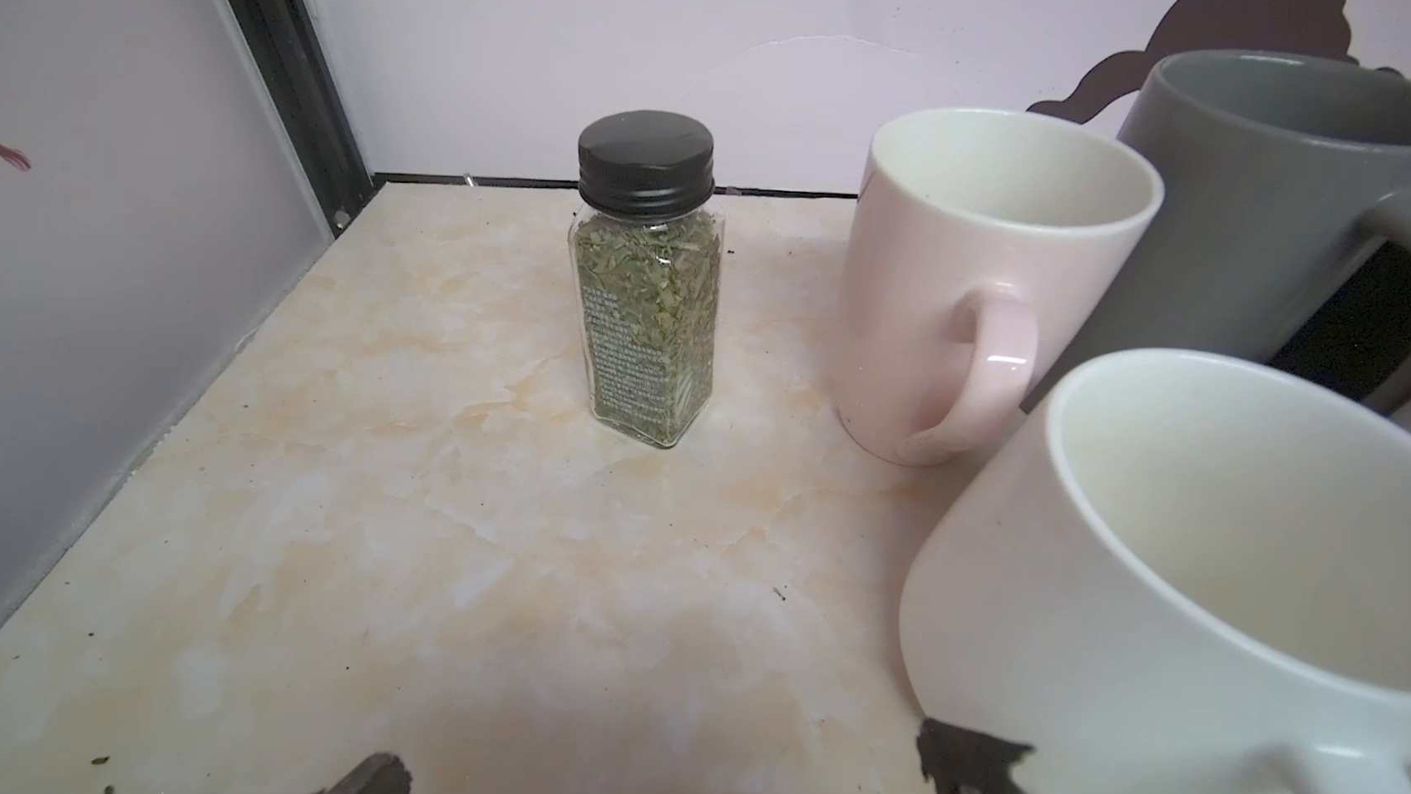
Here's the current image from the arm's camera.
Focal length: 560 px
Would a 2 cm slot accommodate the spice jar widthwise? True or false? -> False
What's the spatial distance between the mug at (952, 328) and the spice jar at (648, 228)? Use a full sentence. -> distance from the mug at (952, 328) to the spice jar at (648, 228) is roughly 9.4 cm
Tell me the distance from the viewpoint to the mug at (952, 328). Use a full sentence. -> Measured from the camera, the mug at (952, 328) is 16.4 cm away.
